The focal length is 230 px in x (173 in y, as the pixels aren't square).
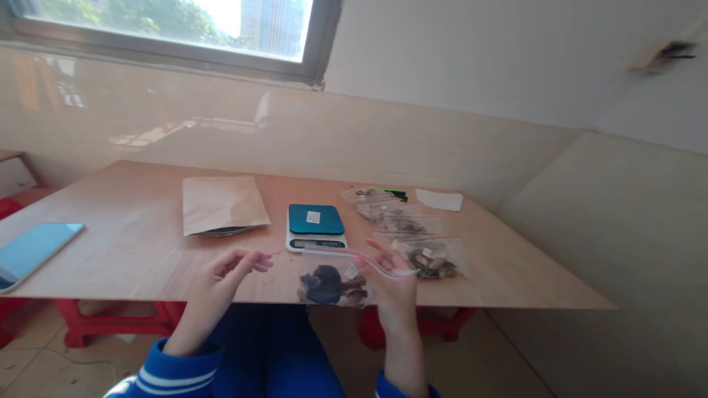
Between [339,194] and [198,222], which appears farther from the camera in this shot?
[339,194]

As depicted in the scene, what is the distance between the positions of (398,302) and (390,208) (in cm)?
36.6

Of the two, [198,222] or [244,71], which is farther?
[244,71]

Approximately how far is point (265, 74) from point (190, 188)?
445mm

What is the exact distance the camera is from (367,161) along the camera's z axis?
776 mm

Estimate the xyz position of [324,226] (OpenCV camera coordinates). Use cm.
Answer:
(-7.2, 8.4, 54.7)

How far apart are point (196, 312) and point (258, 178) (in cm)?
48.1

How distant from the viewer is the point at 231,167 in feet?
2.076

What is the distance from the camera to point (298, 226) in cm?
52.6

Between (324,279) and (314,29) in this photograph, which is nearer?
(324,279)

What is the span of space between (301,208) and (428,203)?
451mm

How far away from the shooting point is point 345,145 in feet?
2.372

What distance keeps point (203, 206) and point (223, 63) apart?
19.57 inches

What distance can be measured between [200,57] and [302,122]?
1.381ft

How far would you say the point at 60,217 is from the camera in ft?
1.215

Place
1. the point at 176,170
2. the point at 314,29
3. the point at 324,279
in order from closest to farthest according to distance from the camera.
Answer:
the point at 324,279 → the point at 314,29 → the point at 176,170

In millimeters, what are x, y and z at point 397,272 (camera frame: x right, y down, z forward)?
(50, 121, 321)

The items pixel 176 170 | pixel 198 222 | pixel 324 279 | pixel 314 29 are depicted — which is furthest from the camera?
pixel 176 170

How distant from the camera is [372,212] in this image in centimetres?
64.3

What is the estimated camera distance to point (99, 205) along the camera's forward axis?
41.9 cm

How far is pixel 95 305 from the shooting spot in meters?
0.734

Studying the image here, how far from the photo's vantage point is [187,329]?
0.742 feet

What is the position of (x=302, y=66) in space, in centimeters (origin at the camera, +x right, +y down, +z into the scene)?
(-13.2, -46.1, 53.5)
